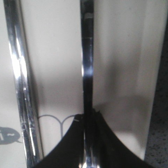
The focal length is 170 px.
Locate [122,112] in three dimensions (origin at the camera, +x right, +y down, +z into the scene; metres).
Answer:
(0.029, 0.021, 0.129)

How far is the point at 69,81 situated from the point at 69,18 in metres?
0.042

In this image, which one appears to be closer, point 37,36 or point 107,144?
point 107,144

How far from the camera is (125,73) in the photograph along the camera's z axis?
0.386ft

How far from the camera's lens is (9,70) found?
122 mm

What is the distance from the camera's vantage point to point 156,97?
0.124m

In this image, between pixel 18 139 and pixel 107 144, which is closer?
pixel 107 144

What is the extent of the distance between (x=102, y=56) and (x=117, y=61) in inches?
0.40

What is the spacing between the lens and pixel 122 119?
131mm

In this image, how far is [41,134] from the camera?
0.140 m

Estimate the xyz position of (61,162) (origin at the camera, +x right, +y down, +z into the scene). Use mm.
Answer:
(-8, 29, 65)

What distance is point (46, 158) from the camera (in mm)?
68

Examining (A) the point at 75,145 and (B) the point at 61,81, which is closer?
(A) the point at 75,145

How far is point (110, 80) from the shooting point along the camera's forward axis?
0.394 feet

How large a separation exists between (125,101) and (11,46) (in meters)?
0.087

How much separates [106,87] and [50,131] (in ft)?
0.189

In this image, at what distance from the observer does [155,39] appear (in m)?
0.108

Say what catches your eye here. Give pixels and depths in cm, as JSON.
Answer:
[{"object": "chopsticks", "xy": [20, 87], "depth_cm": 12.5}, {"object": "spoon handle", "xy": [87, 63], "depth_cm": 10.2}]
